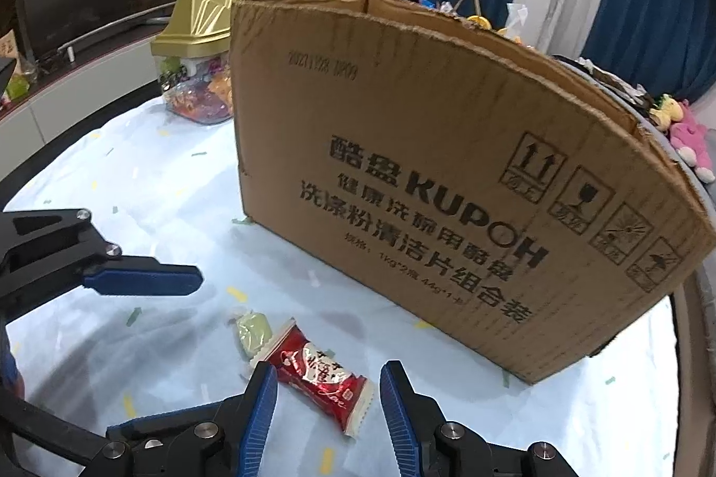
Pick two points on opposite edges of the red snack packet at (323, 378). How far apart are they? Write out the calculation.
True span ≈ 6.3 cm
Endpoints: (269, 340), (367, 409)
Apparent span = sqrt((367 - 269)^2 + (409 - 340)^2) = 120 px
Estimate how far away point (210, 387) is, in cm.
15.9
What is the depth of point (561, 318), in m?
0.12
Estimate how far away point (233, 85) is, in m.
0.14
